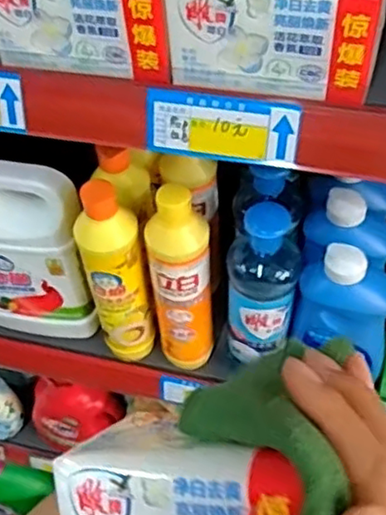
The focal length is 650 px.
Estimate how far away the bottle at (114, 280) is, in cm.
59.6
